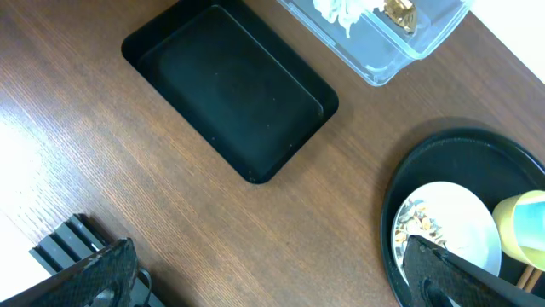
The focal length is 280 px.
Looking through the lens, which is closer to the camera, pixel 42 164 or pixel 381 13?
pixel 42 164

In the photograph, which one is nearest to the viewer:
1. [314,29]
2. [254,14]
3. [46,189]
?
[46,189]

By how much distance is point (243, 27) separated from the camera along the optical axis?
0.440 meters

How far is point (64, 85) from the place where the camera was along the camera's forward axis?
0.374m

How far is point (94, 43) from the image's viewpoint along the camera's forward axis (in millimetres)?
393

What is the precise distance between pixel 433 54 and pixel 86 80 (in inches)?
22.58

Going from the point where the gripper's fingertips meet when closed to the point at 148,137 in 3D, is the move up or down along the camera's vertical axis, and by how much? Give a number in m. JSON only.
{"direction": "up", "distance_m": 0.056}

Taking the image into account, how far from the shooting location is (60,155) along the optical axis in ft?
1.171

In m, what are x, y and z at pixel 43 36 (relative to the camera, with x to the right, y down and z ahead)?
(-0.321, -0.164, 0.382)

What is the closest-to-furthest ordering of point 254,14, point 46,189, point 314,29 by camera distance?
point 46,189 → point 254,14 → point 314,29

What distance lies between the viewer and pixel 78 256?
1.073ft

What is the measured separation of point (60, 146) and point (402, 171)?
490 mm

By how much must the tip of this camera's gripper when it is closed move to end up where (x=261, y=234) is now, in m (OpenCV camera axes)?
(-0.016, 0.078, 0.290)

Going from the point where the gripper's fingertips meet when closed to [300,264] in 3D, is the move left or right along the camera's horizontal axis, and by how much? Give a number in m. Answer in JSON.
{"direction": "right", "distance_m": 0.039}

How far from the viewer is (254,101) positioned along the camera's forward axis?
420 millimetres

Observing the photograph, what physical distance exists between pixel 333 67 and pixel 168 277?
39.7 cm

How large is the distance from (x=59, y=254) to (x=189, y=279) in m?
0.154

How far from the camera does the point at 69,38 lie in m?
0.388

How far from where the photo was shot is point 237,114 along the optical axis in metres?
0.411

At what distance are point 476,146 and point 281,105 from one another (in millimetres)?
353

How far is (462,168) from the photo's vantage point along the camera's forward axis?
46.6 cm

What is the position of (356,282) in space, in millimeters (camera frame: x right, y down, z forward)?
(120, 186, 397)

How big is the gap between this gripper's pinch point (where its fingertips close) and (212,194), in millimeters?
300

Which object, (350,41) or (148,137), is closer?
(148,137)

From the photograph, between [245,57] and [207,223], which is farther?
[245,57]

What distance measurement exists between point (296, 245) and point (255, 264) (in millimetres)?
64

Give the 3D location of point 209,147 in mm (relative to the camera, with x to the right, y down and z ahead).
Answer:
(-90, -10, 394)
